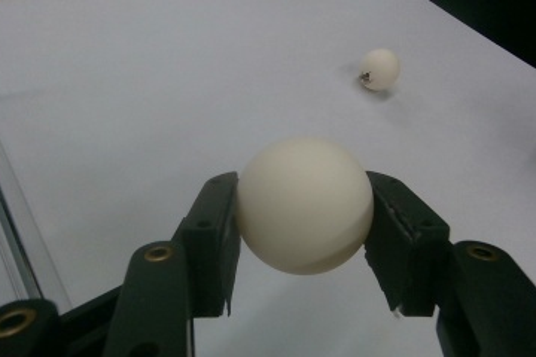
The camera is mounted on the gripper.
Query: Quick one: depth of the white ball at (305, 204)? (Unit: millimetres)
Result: From the lens, the white ball at (305, 204) is about 70 millimetres away.
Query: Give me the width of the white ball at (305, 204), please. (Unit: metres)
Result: Width-wise, the white ball at (305, 204) comes in at 0.032 metres.
